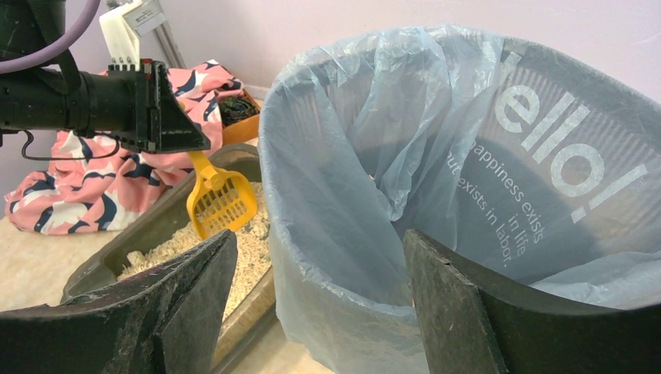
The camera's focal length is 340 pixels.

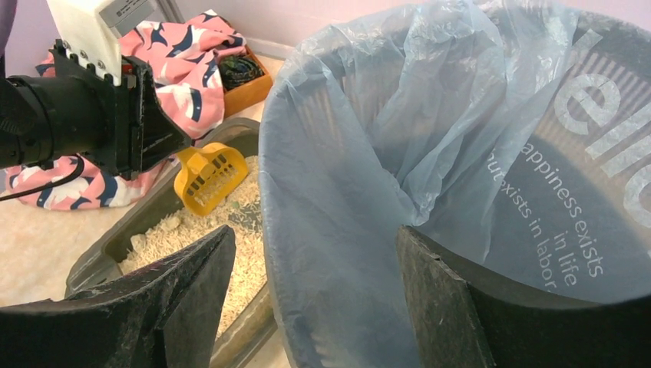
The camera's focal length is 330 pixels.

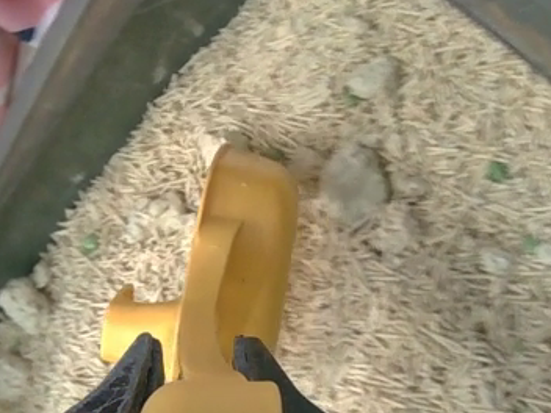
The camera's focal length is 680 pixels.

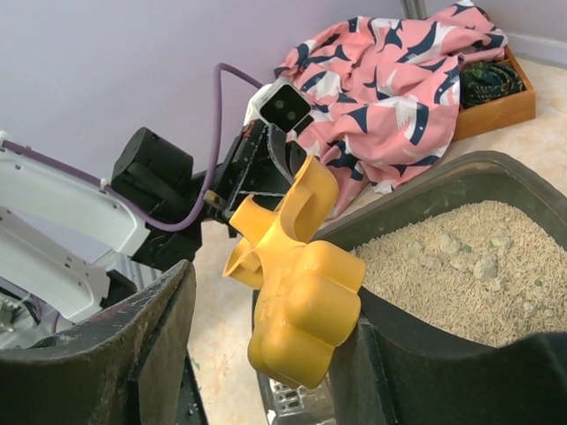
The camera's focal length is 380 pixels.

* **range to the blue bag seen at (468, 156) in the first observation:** 0.33 m.
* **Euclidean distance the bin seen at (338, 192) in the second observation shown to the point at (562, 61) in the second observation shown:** 0.17 m.
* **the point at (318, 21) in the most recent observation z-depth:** 0.76 m.
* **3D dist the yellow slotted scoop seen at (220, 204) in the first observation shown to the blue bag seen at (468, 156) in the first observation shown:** 0.33 m.
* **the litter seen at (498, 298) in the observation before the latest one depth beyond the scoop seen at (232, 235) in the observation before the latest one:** 0.04 m.
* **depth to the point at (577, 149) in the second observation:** 0.24 m.
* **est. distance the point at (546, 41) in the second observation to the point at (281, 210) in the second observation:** 0.21 m.
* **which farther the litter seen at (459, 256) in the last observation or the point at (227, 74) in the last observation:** The point at (227, 74) in the last observation.
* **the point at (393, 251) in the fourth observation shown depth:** 0.48 m.
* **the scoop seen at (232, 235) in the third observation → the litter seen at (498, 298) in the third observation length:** 0.10 m.
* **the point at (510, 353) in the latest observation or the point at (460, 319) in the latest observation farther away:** The point at (460, 319) in the latest observation.
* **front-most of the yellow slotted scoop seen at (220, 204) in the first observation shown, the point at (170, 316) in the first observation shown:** The point at (170, 316) in the first observation shown.
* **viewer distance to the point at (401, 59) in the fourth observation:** 0.62 m.
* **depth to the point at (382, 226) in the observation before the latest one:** 0.25 m.
